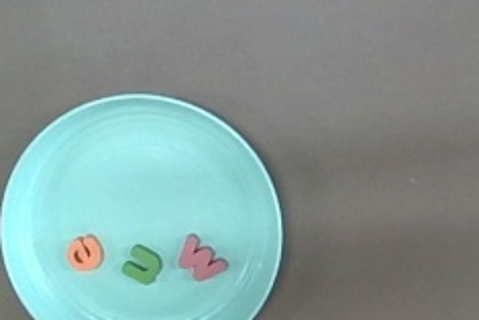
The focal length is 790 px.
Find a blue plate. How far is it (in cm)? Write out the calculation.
Position in the image: (139, 210)
Opposite edges: (1, 232), (282, 232)
Apparent span = 282 - 1 = 281 px
Real span: about 19.8 cm
Depth = focal length * real span / apparent span = 790 * 19.8 / 281 = 55.7 cm
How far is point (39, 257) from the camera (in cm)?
57.4
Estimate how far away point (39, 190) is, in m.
0.566
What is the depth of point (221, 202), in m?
0.570
